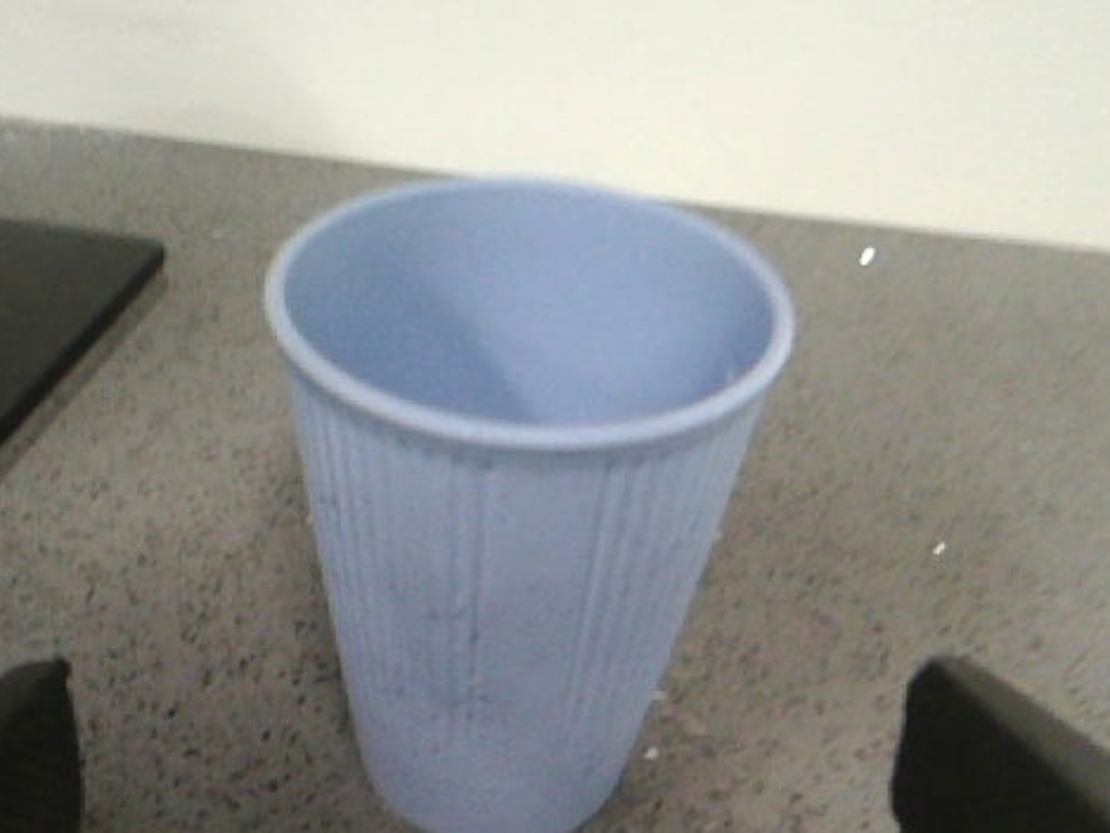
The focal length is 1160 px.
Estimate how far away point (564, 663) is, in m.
0.18
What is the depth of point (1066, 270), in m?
0.44
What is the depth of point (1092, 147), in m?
0.44
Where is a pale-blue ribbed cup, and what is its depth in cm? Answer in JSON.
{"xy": [521, 526], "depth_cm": 15.7}
